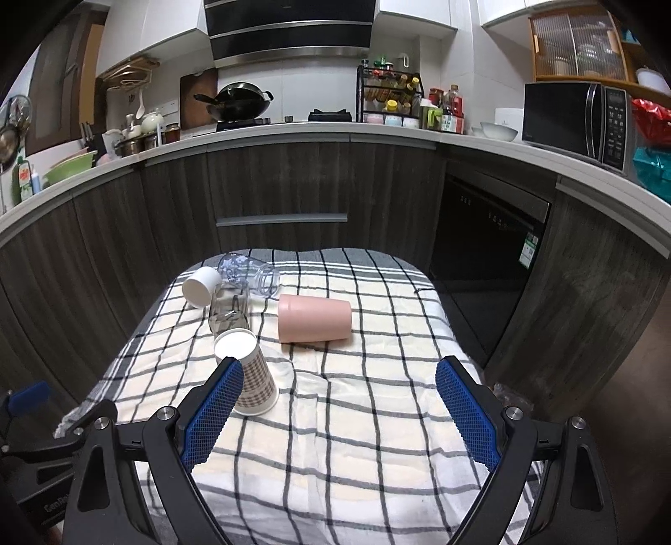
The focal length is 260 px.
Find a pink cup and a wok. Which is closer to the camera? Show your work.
Pink cup: pixel (315, 317), depth ≈ 36.3 cm
Wok: pixel (241, 105), depth ≈ 91.5 cm
Comparison: 36.3 < 91.5
Closer: pink cup
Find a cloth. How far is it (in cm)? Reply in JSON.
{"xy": [357, 377], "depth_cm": 33.1}
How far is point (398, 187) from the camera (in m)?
1.00
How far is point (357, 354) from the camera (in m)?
0.38
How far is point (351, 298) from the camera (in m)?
0.49
